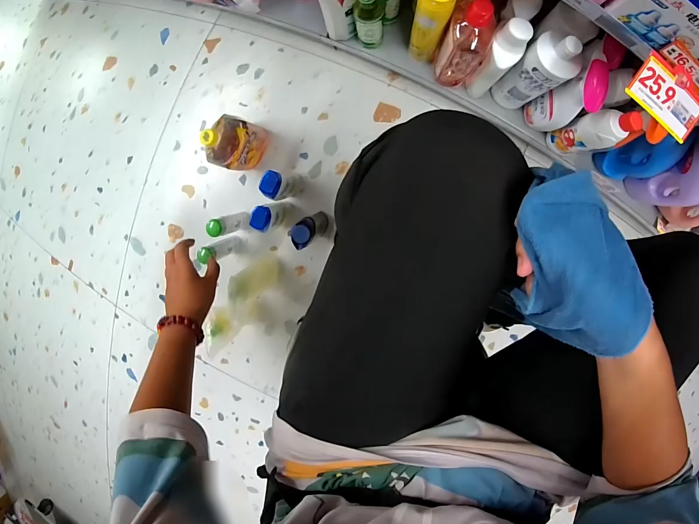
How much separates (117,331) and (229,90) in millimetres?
707

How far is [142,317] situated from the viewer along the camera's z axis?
0.842 m

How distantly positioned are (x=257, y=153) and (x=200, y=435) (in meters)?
0.536

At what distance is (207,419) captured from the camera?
887 mm

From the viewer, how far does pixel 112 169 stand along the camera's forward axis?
30.25 inches

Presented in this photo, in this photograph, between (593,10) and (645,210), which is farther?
(645,210)

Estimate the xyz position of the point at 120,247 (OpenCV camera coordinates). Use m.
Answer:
(-0.600, -0.033, 0.811)

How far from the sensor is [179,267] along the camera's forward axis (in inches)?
20.08

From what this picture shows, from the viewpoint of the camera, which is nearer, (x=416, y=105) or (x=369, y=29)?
(x=369, y=29)

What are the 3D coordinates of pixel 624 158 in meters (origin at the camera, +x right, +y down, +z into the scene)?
(0.523, -0.198, 0.525)

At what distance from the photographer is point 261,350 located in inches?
32.98

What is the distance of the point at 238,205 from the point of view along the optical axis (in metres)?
0.767

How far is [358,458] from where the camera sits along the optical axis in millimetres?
312

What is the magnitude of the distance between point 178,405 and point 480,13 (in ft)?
2.008

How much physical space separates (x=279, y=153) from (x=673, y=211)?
2.833 ft

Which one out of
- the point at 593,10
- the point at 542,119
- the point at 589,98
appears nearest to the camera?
the point at 593,10

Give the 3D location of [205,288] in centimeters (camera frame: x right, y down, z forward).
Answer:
(-21.5, 4.1, 51.1)

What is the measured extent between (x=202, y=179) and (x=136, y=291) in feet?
1.165

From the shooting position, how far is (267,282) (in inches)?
29.44

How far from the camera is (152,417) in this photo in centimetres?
32.4

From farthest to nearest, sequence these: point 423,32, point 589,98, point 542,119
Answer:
point 542,119 → point 423,32 → point 589,98

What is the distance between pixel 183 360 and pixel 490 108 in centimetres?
67.2
